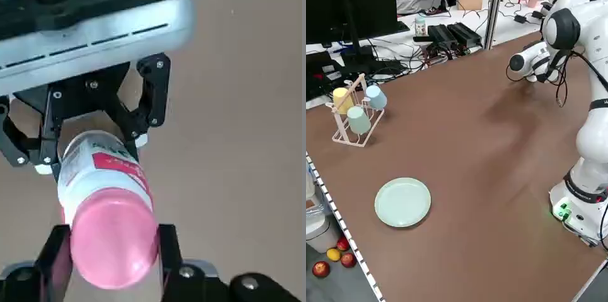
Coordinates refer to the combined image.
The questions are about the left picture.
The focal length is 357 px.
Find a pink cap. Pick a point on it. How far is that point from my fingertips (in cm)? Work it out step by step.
Where the fingertips would meet: pixel (116, 239), depth ≈ 15.6 cm
Pink cap: pixel (109, 236), depth ≈ 14.4 cm
Ahead = object depth - fingertip depth = 14.4 - 15.6 = -1.2 cm
Right of the fingertips ≈ -0.2 cm
Down from the fingertips ≈ -0.5 cm
Straight-line distance = sqrt(ahead^2 + right^2 + down^2) = sqrt((-1.2)^2 + (-0.2)^2 + (-0.5)^2) = 1.3 cm
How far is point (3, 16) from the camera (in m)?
0.113
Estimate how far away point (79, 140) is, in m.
0.207
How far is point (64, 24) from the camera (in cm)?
11.2
